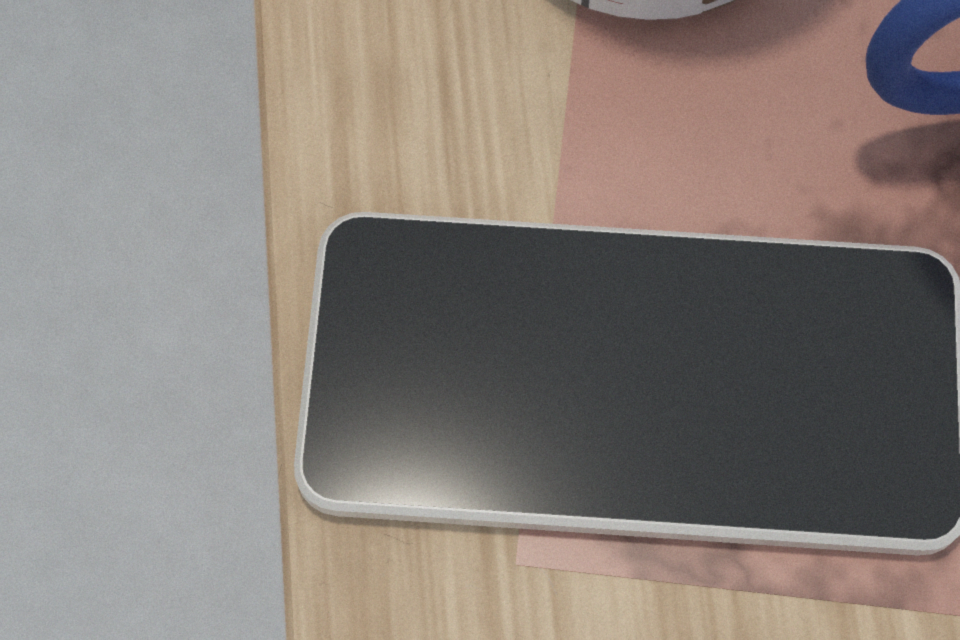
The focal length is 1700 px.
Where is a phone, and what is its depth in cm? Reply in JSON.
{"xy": [633, 383], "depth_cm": 38.4}
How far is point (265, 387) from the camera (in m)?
1.14
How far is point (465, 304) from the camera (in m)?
0.39
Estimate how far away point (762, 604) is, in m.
0.38
